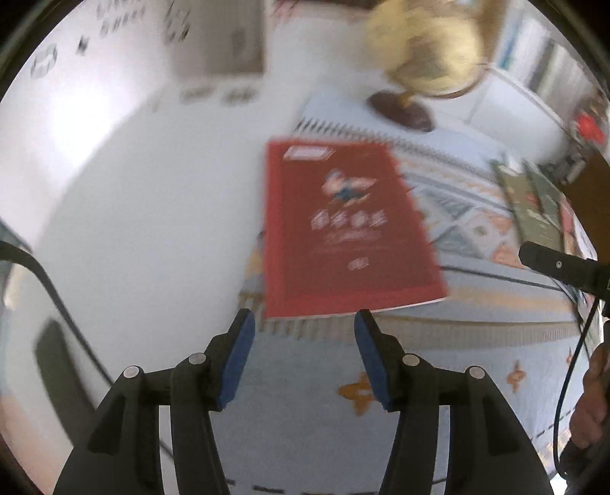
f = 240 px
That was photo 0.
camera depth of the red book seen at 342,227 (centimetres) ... 21.5
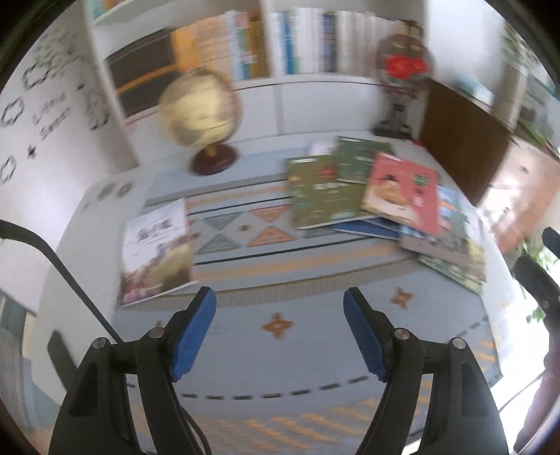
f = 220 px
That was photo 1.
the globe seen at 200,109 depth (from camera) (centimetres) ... 35.4
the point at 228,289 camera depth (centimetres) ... 32.0
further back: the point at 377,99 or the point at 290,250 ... point at 377,99
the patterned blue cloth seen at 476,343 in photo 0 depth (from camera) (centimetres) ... 16.6
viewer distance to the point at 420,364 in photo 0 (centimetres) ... 6.8
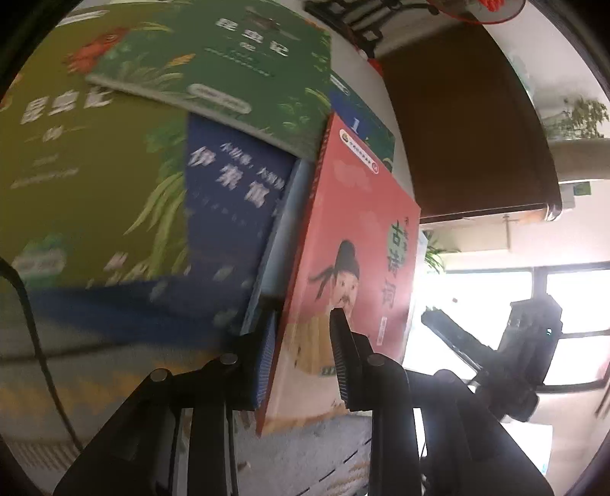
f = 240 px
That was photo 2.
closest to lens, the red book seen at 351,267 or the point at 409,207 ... red book seen at 351,267
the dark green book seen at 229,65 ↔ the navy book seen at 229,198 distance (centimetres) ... 9.1
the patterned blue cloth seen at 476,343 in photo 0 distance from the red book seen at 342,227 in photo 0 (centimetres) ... 17.5
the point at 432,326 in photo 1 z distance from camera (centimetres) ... 24.4
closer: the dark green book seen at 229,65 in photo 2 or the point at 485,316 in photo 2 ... dark green book seen at 229,65 in photo 2
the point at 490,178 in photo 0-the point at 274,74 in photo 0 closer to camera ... point at 490,178 in photo 0
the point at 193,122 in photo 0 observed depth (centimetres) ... 29.7
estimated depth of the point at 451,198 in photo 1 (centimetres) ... 37.1
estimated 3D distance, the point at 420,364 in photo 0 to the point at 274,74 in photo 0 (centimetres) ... 54.6
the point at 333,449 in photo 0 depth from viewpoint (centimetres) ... 12.6
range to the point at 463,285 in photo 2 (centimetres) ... 133.4
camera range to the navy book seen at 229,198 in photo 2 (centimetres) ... 11.9
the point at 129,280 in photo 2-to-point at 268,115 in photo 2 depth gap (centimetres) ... 4.3
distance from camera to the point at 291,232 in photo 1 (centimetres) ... 37.7
